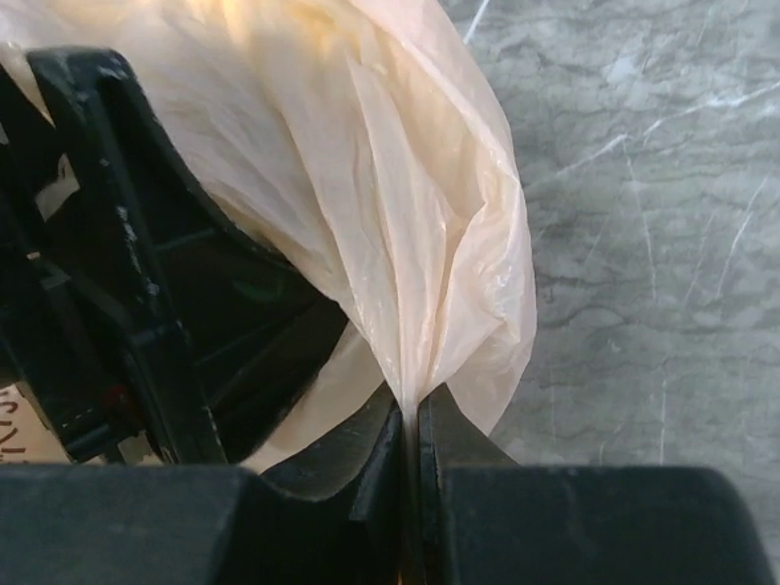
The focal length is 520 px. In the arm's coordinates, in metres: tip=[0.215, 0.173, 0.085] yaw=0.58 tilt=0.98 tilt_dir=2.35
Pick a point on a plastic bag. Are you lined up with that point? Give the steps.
Plastic bag: pixel (340, 125)
Spot straight below the gripper: (476, 373)
Offset right in the picture ≈ -0.029 m
Offset up in the picture ≈ 0.081 m
Picture right, in the arm's axes = (cos(yaw), sin(yaw)) = (cos(0.58), sin(0.58)) = (0.836, 0.548)
Picture up, in the arm's axes = (-sin(yaw), cos(yaw)) = (-0.548, 0.836)
Move = offset right × picture right + offset up × picture up = -0.029 × (0.836, 0.548) + 0.081 × (-0.548, 0.836) = (-0.069, 0.052) m
Goal = tip + move = (0.215, 0.173) + (-0.069, 0.052) = (0.146, 0.225) m
Distance to move = √((-0.069)² + 0.052²) = 0.086 m
Lined up (within 0.02 m)? 0.086 ≥ 0.02, so no
